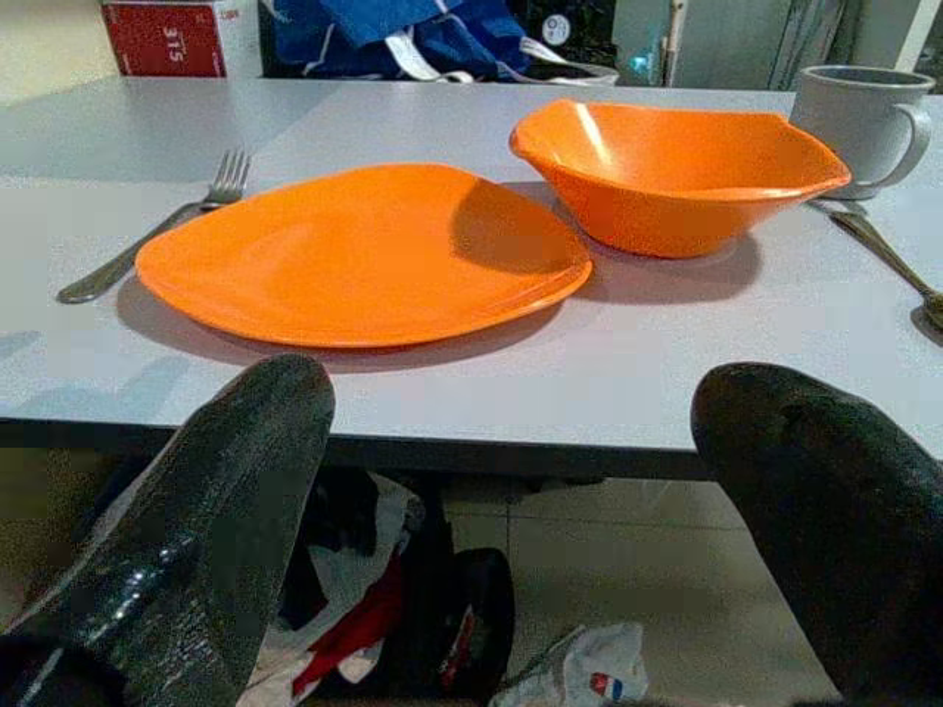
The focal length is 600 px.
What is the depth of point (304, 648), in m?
0.650
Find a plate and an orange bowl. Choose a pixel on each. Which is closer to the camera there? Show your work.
Plate: pixel (388, 254), depth ≈ 32.8 cm
Orange bowl: pixel (613, 161), depth ≈ 40.4 cm
Comparison: 32.8 < 40.4
Closer to the camera: plate
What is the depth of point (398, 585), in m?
0.736
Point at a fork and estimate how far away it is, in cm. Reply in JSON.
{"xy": [227, 187], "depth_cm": 39.5}
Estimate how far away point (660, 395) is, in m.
0.231
